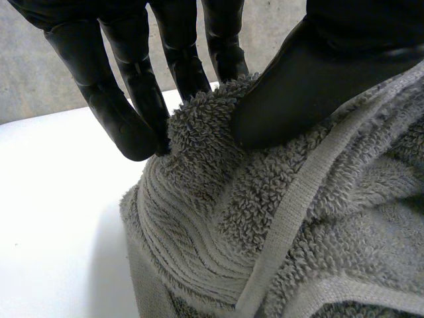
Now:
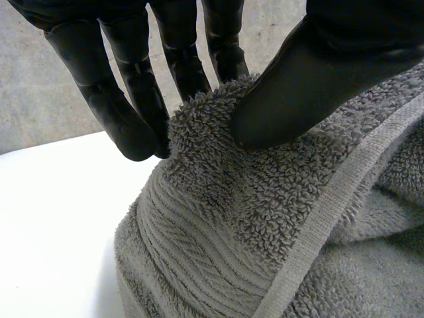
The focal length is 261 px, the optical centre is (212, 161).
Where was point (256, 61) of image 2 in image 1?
[264, 33]
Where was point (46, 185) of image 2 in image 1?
[46, 152]
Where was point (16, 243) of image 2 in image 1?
[15, 204]
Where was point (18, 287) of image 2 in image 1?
[17, 244]
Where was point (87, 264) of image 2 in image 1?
[88, 224]
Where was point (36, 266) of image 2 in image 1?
[36, 225]
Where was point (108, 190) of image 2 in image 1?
[110, 156]
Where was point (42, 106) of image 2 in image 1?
[42, 75]
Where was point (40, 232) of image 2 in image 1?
[39, 194]
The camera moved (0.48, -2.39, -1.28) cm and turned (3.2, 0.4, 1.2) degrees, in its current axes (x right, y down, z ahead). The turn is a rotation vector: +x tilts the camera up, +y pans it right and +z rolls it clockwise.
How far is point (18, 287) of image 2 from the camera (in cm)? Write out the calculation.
In image 1: (17, 244)
Lens distortion: small
Corrected for the turn = (17, 244) rotated by (-3.2, -0.4, -1.2) degrees = (12, 265)
Parallax in y = 265 - 287 = -22 px
Pixels from centre = 265 - 161 = 104 px
Depth = (focal length × move down - pixels from centre × move ahead) / parallax = (261 × (-2.39) - 104 × (-1.28)) / (-22) = (-623.79 - (-133.12)) / (-22) = -490.67 / (-22) = 22.3 cm
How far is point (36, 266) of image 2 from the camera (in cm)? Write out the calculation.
In image 1: (36, 225)
Lens distortion: small
Corrected for the turn = (36, 225) rotated by (-3.2, -0.4, -1.2) degrees = (32, 245)
Parallax in y = 245 - 266 = -21 px
Pixels from centre = 245 - 161 = 84 px
Depth = (focal length × move down - pixels from centre × move ahead) / parallax = (261 × (-2.39) - 84 × (-1.28)) / (-21) = (-623.79 - (-107.52)) / (-21) = -516.27 / (-21) = 24.6 cm
